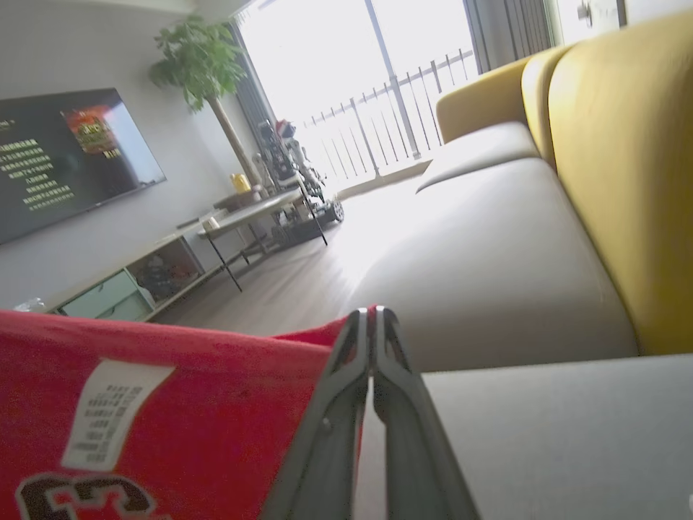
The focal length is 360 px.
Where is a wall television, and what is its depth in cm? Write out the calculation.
Pixel: (33, 159)
Edges: (15, 98), (63, 219)
Apparent size = sqrt((63 - 15)^2 + (219 - 98)^2) = 130 px
Physical size: about 77.3 cm
Depth = focal length * physical size / apparent size = 360 * 77.3 / 130 = 214.1 cm
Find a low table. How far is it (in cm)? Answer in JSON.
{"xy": [258, 209], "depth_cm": 245.5}
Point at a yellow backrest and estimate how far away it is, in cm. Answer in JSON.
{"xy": [683, 181], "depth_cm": 39.8}
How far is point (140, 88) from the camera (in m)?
2.93
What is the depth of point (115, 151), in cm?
259.9
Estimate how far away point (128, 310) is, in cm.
221.3
